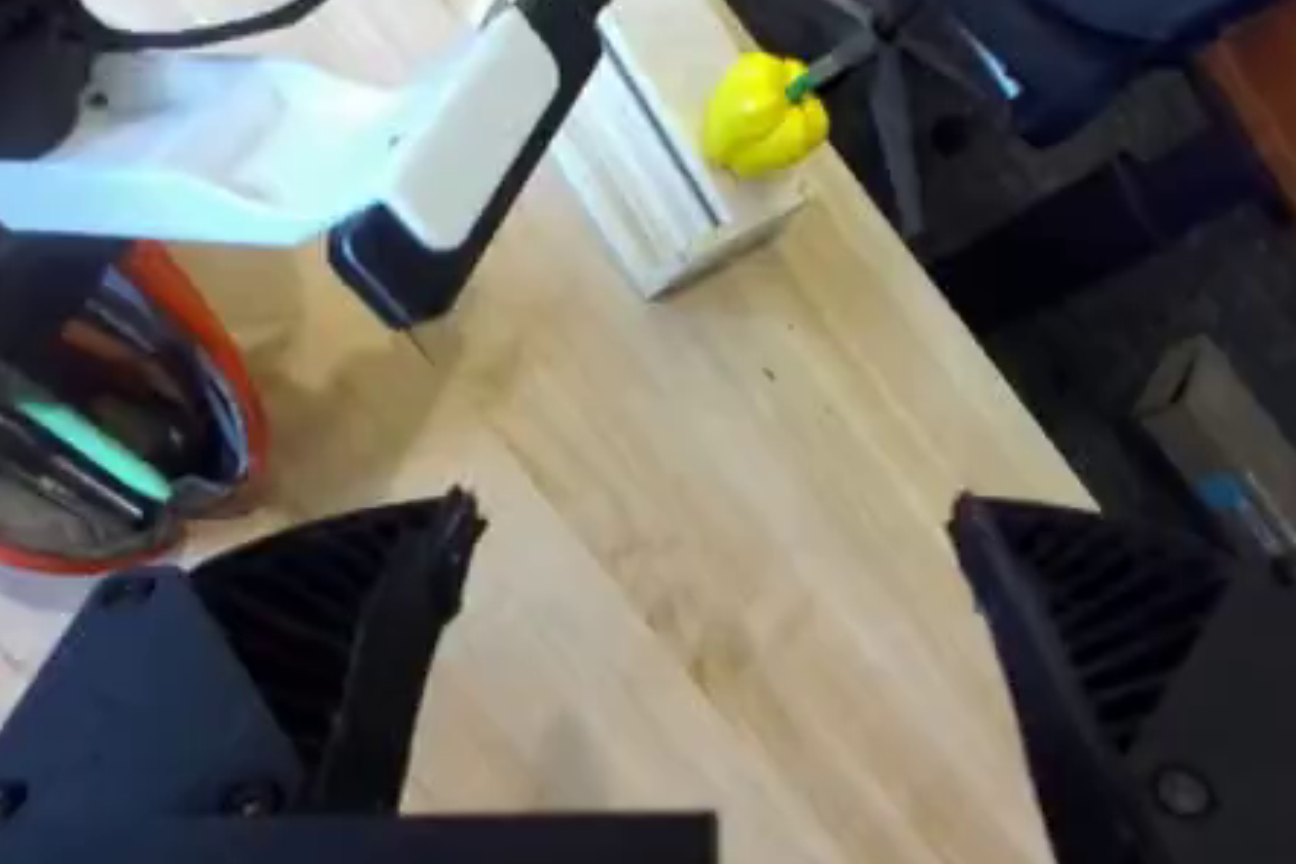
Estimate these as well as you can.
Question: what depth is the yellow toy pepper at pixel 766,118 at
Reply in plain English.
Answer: 53.6 cm from the camera.

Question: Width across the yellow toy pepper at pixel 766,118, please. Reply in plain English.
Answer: Best guess: 5.8 cm.

